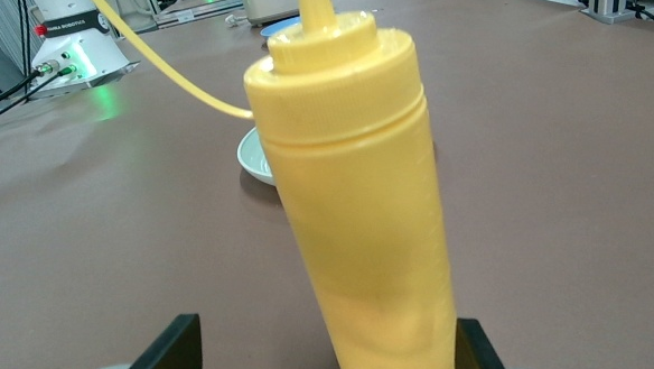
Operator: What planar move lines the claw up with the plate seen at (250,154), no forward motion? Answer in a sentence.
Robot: Slide 10.3 cm left and 4.2 cm up.
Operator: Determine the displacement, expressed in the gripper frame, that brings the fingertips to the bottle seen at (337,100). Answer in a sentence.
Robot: You'd move 0.4 cm right, 8.4 cm up and 2.5 cm back.
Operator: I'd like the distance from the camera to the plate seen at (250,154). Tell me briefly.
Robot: Estimated at 45.5 cm.
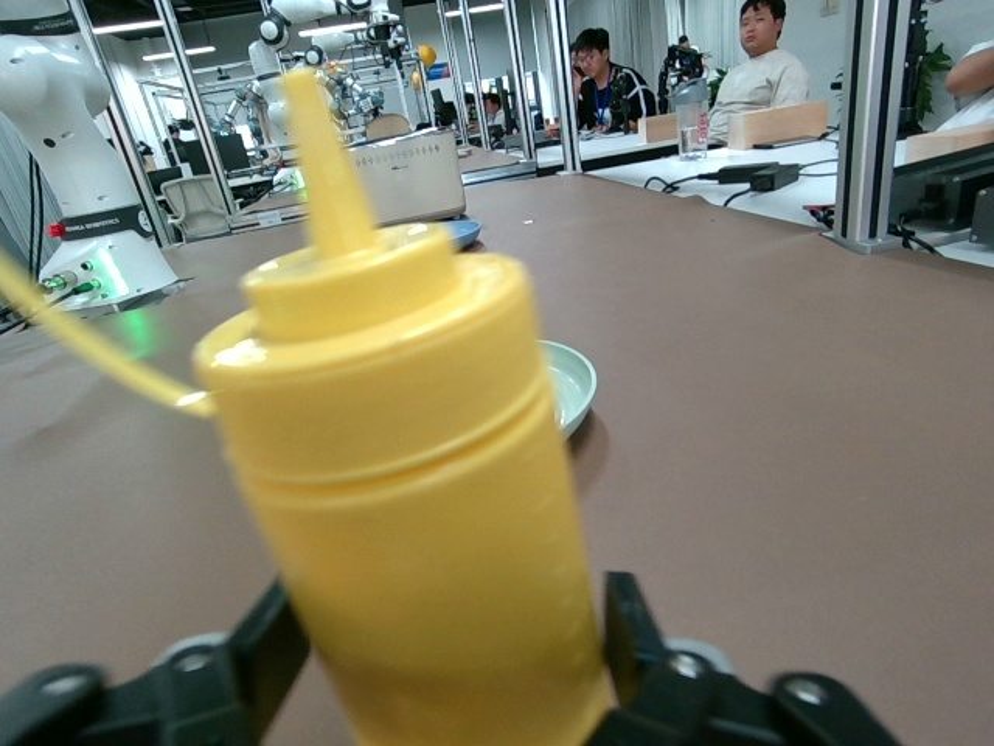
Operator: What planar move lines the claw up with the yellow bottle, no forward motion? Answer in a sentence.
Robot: Slide 0.6 cm left and 6.7 cm up.
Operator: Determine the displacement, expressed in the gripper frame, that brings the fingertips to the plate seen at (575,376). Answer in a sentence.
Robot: You'd move 6.5 cm right, 2.9 cm up and 26.2 cm forward.
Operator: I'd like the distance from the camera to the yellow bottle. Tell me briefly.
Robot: Estimated at 7.9 cm.
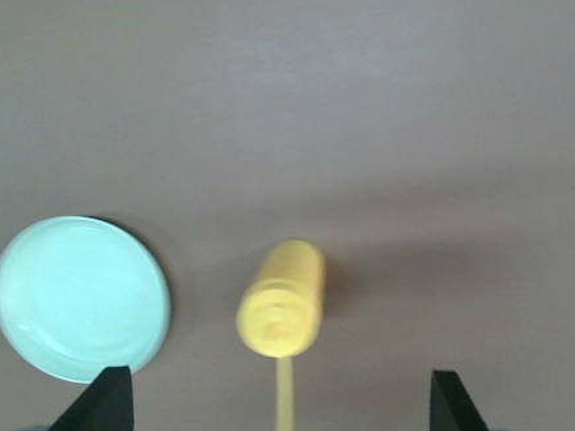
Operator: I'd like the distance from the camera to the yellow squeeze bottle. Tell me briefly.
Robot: Estimated at 41.3 cm.
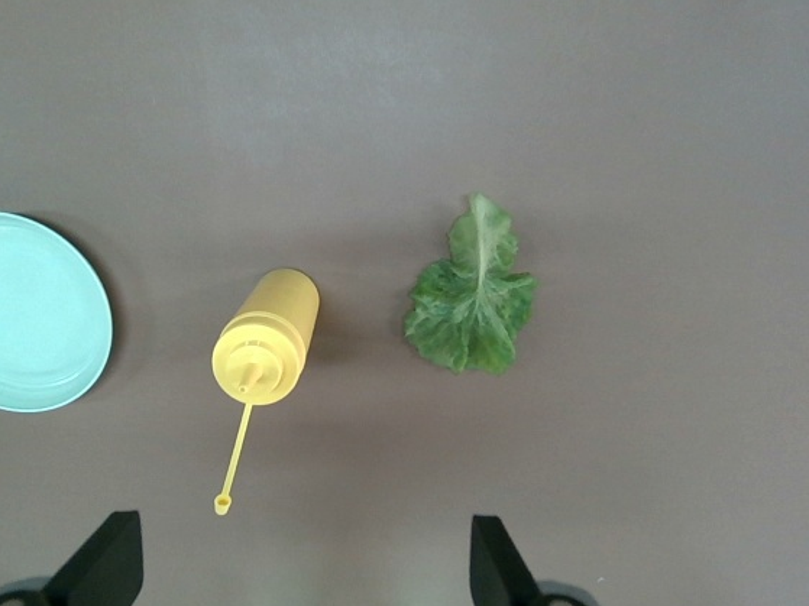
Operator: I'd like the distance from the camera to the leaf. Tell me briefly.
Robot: Estimated at 52.1 cm.
